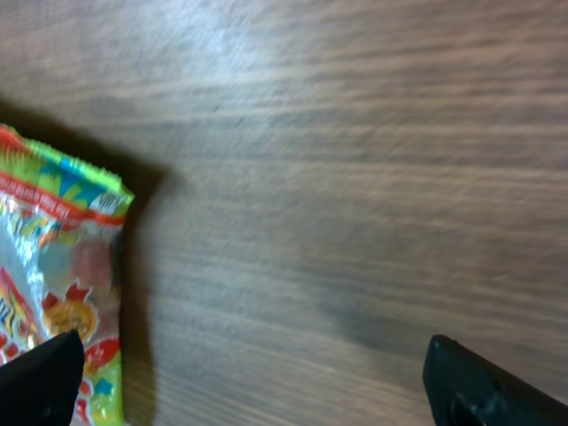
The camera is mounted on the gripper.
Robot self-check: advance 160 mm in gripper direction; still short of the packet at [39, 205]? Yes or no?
No
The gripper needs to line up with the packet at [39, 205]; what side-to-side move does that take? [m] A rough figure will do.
Left 0.09 m
